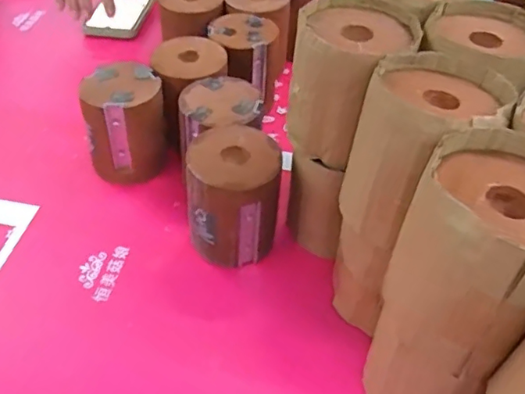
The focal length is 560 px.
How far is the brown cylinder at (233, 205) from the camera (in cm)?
49.8
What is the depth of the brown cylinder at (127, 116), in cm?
57.8
